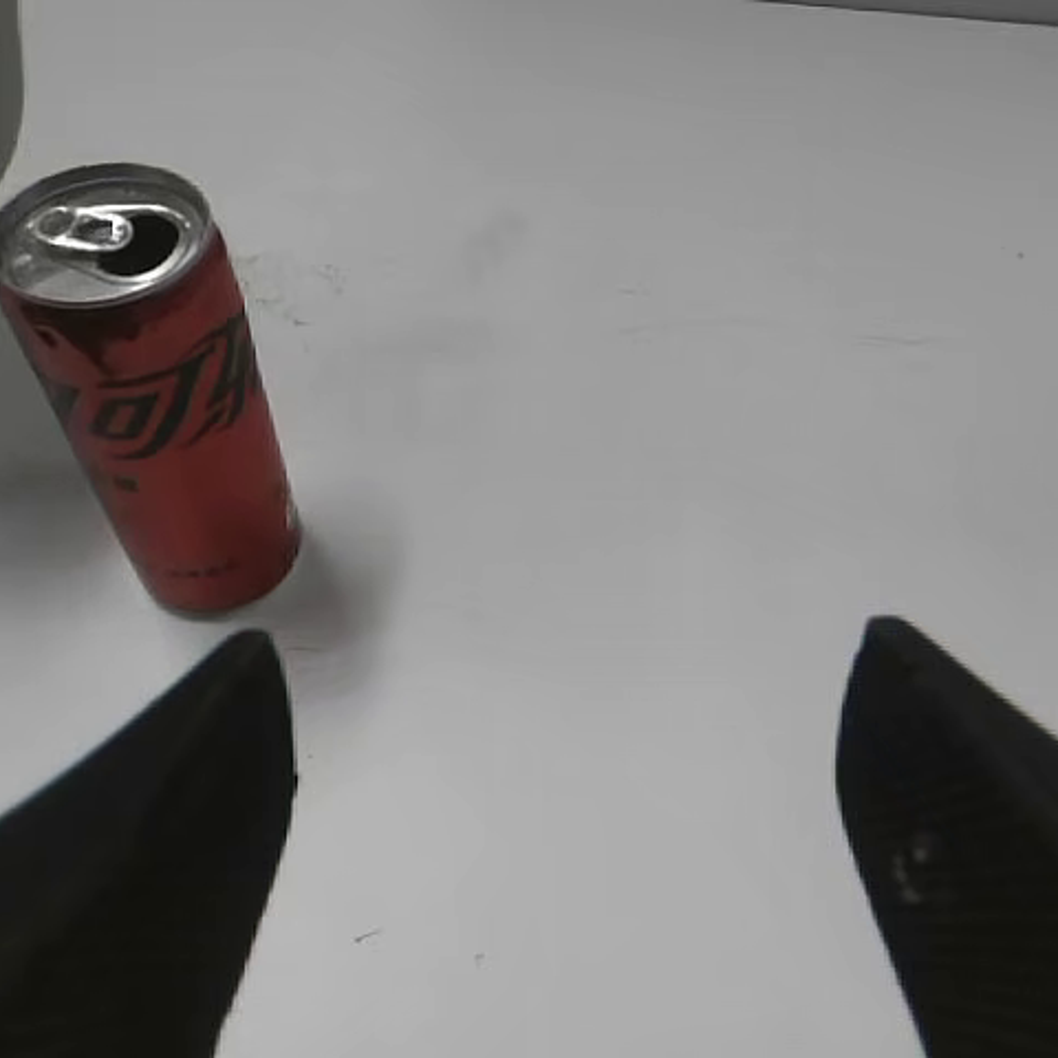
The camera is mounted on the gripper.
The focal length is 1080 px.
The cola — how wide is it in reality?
2.2 in
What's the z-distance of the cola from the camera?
11.0 in
